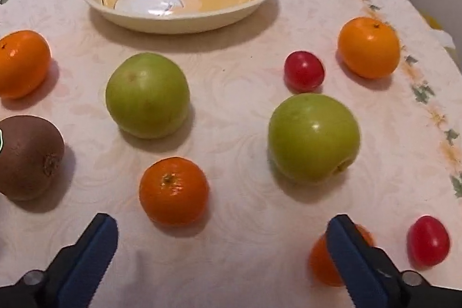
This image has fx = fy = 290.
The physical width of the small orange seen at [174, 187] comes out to 0.036 metres.
